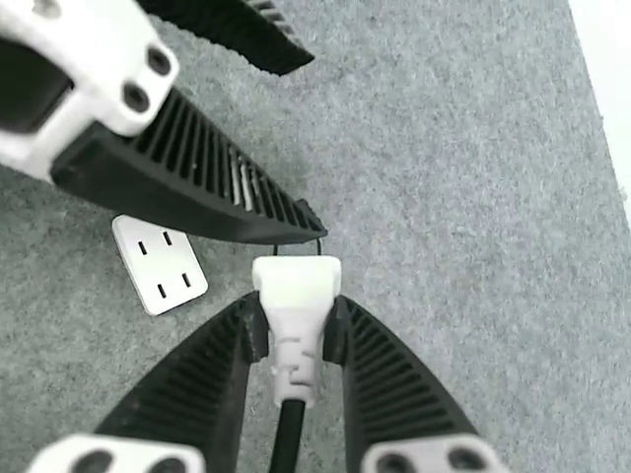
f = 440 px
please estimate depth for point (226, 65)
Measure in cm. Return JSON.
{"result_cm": 25.4}
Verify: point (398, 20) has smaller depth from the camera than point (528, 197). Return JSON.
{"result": true}
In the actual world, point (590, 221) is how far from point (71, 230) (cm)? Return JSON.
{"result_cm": 40.6}
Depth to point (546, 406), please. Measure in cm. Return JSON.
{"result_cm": 35.5}
